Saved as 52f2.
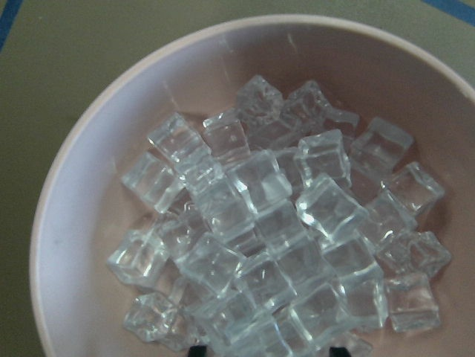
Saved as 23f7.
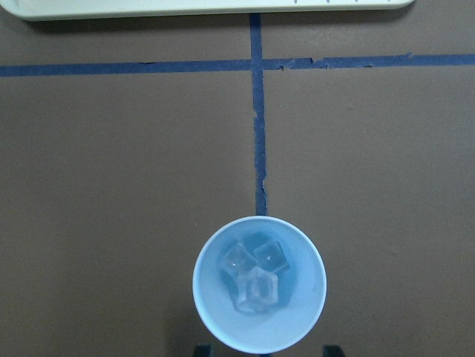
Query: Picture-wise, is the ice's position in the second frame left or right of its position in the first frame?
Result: left
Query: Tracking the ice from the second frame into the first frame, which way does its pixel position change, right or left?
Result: right
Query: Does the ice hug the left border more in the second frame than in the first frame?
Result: yes
